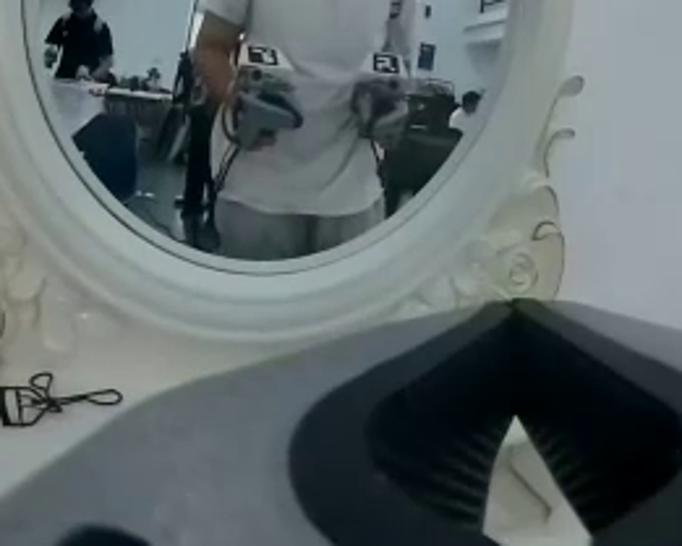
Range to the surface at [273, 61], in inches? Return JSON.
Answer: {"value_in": 12.7}
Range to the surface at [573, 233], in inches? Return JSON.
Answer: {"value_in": 18.4}
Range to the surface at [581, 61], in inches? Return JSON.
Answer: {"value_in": 13.9}
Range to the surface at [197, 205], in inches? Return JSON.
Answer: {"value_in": 14.2}
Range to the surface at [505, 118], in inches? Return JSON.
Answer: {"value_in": 13.4}
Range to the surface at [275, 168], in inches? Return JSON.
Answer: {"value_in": 14.4}
